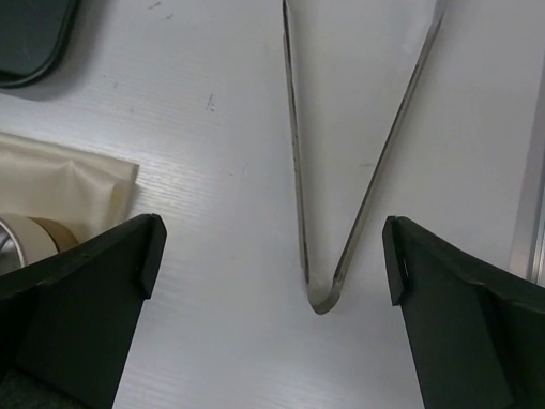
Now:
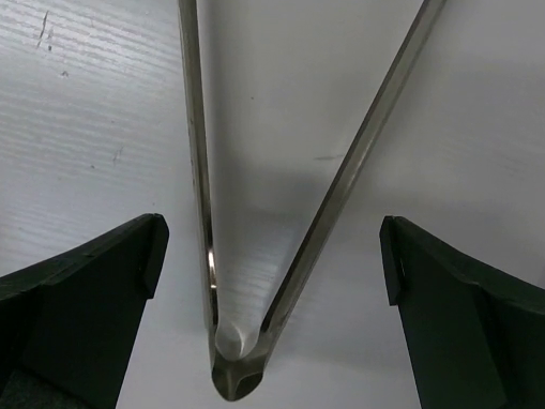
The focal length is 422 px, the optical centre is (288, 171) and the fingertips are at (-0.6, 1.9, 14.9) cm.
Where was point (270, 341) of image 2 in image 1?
[339, 287]
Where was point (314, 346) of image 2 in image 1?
[371, 291]
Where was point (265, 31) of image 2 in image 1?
[328, 94]
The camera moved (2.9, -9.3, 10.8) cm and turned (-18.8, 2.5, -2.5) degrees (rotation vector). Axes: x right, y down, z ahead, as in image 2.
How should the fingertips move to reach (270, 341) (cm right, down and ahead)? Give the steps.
Same point in image 1: (339, 287)
Lens distortion: small
With the camera's turn undone = (339, 287) rotated by (18.8, -2.5, 2.5) degrees = (317, 147)
Disparity in y = 147 − 341 = -194 px
Pixels from centre = 147 − 171 = -24 px
Depth = (focal length × move down − pixels from centre × move ahead) / disparity = (422 × (-9.3) − (-24) × 10.8) / (-194) = (-3924.6 − (-259.2)) / (-194) = -3665.4 / (-194) = 18.9 cm
Right of the camera = (x − centre x) × depth / focal length = (270 − 288) × 18.9 / 422 = -0.8 cm
Down from the camera = (y − centre y) × depth / focal length = (341 − 171) × 18.9 / 422 = 7.6 cm
Offset = (right, down, depth) − fingertips = (-0.8, 7.6, 18.9) − (-0.6, 1.9, 14.9) = (-0.2, 5.7, 4.0) cm
Between the fingers? no
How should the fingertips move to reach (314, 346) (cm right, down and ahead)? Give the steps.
Same point in image 1: (371, 291)
Lens distortion: small
With the camera's turn undone = (371, 291) rotated by (18.8, -2.5, 2.5) degrees = (347, 152)
Disparity in y = 152 − 346 = -194 px
Pixels from centre = 152 − 171 = -19 px
Depth = (focal length × move down − pixels from centre × move ahead) / disparity = (422 × (-9.3) − (-19) × 10.8) / (-194) = (-3924.6 − (-205.2)) / (-194) = -3719.4 / (-194) = 19.2 cm
Right of the camera = (x − centre x) × depth / focal length = (314 − 288) × 19.2 / 422 = 1.2 cm
Down from the camera = (y − centre y) × depth / focal length = (346 − 171) × 19.2 / 422 = 8.0 cm
Offset = (right, down, depth) − fingertips = (1.2, 8.0, 19.2) − (-0.6, 1.9, 14.9) = (1.8, 6.1, 4.3) cm
Between the fingers? no
